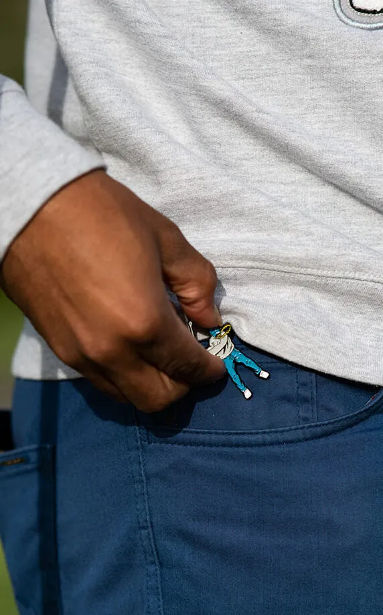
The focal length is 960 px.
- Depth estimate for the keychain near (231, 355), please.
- 44.4 cm.
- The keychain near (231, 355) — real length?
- 4.5 cm.
